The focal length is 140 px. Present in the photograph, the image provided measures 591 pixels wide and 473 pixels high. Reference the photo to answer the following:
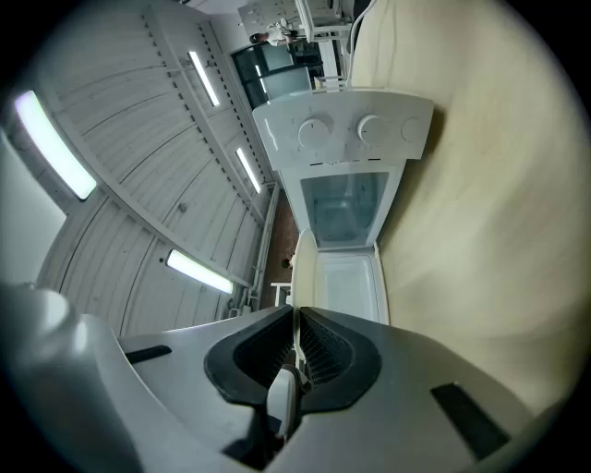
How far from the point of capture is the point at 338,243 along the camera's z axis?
446mm

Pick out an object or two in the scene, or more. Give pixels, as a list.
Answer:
- microwave (355, 139)
- plate (304, 269)

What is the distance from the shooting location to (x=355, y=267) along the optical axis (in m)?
0.428

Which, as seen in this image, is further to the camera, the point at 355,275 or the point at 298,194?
the point at 355,275

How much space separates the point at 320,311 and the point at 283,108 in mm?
212

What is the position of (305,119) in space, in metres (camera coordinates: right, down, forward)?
(0.010, -0.140, 0.140)

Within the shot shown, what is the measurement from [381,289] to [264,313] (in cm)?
41.3

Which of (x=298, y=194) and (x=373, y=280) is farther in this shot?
(x=373, y=280)

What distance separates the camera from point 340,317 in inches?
3.20

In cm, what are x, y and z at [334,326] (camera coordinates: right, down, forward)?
(2.2, 5.3, 7.2)

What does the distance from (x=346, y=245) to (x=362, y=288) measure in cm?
14.8

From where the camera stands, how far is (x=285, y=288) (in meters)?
2.752

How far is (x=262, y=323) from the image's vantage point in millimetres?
74

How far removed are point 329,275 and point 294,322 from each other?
359 mm

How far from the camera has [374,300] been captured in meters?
0.364

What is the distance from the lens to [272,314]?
0.088m

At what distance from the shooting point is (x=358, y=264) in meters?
0.430
